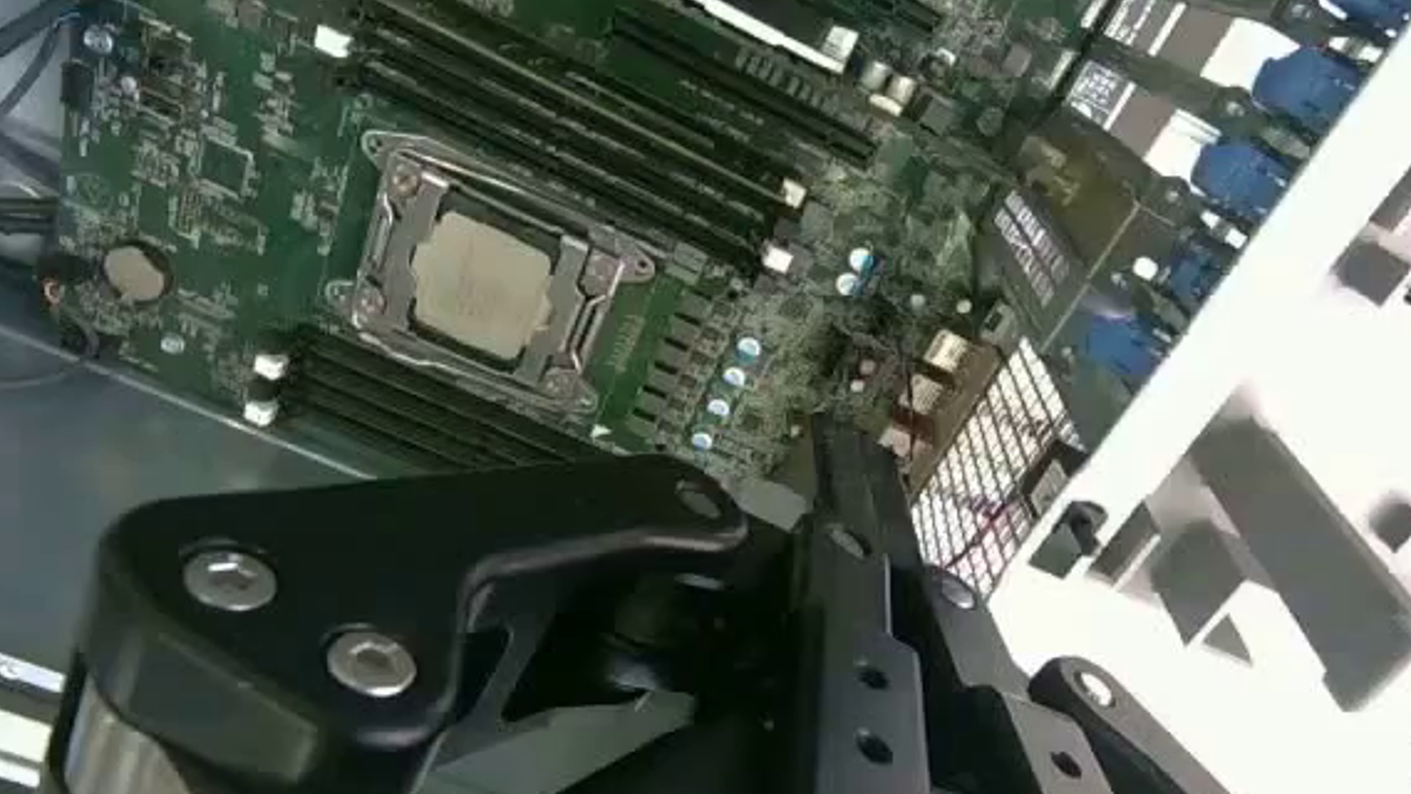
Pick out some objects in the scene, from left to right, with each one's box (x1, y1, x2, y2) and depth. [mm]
blue cable connector: [1079, 315, 1163, 387], 220 mm
blue cable connector: [1161, 241, 1232, 313], 216 mm
blue cable connector: [1193, 139, 1289, 223], 199 mm
blue cable connector: [1252, 47, 1364, 139], 188 mm

